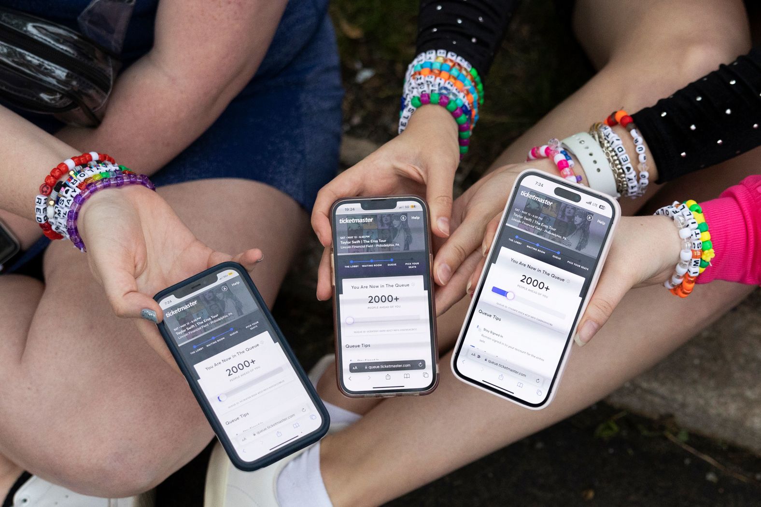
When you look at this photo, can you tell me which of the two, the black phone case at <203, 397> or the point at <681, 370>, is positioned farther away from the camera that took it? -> the point at <681, 370>
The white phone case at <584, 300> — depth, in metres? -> 0.597 metres
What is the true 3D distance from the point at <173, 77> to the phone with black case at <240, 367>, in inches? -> 8.7 inches
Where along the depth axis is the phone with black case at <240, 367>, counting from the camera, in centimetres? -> 60.8 centimetres
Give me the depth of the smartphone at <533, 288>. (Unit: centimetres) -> 60.2 centimetres
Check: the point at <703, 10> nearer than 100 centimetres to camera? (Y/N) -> Y
